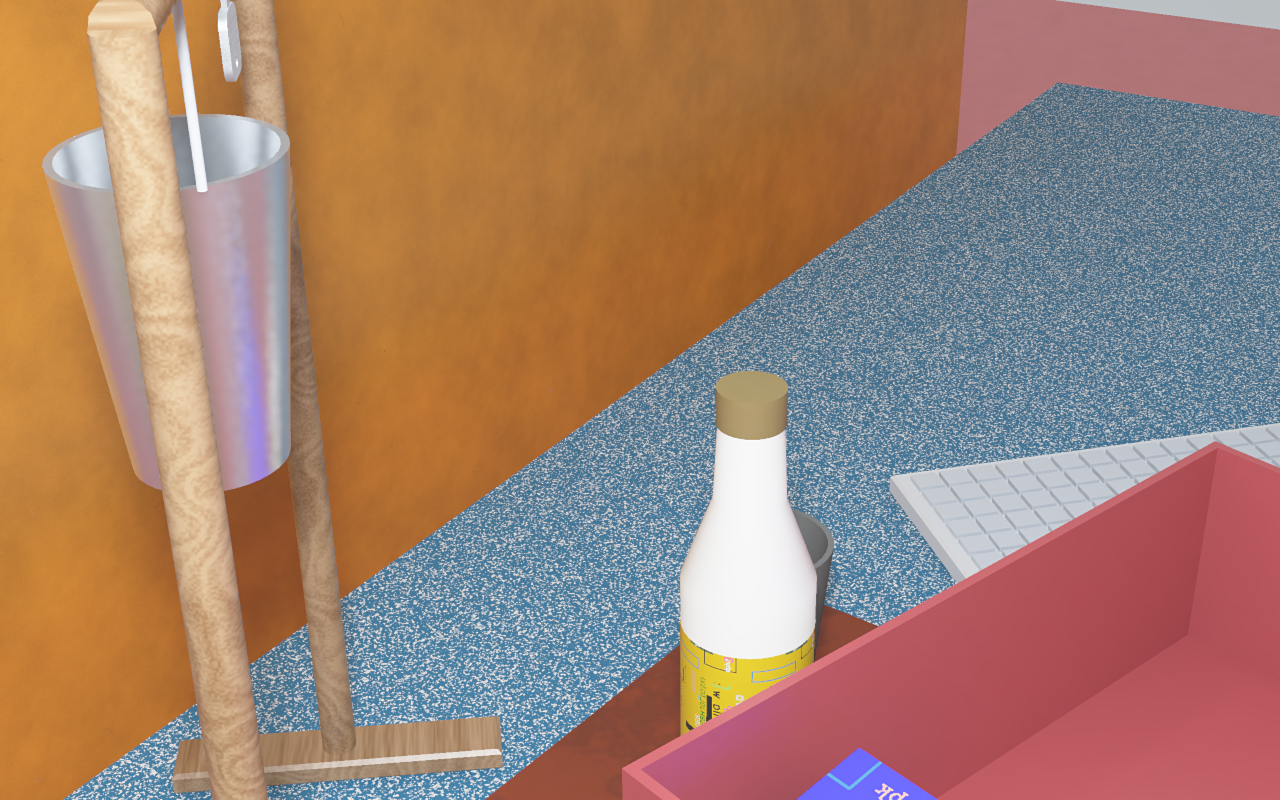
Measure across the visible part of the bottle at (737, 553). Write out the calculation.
True size ≈ 5.2 cm
Edges: (688, 553), (808, 553)
Apparent size = 808 - 688 = 120 px
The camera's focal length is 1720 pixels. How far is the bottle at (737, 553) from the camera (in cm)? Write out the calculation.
Distance from the camera = focal length · true size / apparent size = 1720 · 5.2 / 120 = 74.5 cm
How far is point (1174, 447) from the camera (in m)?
1.101
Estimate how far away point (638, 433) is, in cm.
116.2
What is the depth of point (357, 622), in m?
0.969
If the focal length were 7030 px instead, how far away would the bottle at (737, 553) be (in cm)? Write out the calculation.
Distance from the camera = focal length · true size / apparent size = 7030 · 5.2 / 120 = 304.6 cm
